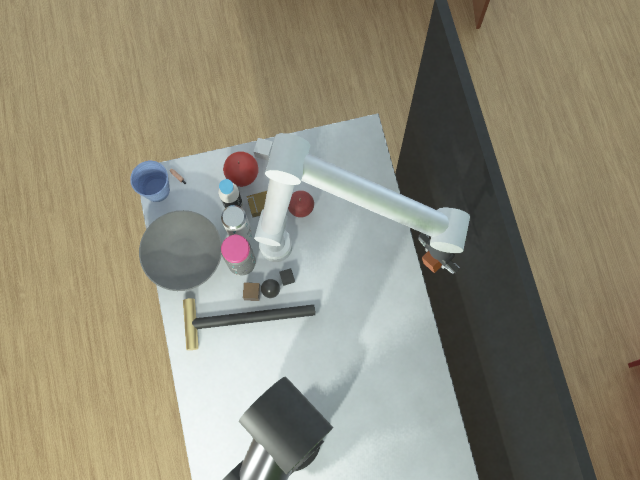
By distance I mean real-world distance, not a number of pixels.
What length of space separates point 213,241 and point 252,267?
0.353 feet

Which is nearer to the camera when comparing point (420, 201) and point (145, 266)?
point (145, 266)

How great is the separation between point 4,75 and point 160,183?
1.212m

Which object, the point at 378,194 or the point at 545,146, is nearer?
the point at 378,194

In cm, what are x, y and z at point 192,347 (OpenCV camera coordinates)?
(-27.5, 23.2, 168.1)

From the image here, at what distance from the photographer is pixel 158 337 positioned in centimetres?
243.8

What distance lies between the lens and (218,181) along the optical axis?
180.6 cm

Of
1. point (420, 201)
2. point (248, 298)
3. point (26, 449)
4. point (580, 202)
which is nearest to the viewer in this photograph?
point (248, 298)

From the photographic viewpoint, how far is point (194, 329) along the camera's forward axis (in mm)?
1695

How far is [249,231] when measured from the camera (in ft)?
5.660

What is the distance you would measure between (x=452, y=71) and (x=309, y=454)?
0.772 m

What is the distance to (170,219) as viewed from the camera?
5.738 ft

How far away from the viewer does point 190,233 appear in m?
1.768

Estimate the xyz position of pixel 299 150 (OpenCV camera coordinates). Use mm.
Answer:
(-31, -134, 1170)

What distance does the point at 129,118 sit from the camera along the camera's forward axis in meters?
2.631

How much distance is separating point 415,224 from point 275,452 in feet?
1.381

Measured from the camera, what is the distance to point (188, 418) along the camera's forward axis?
1669 millimetres
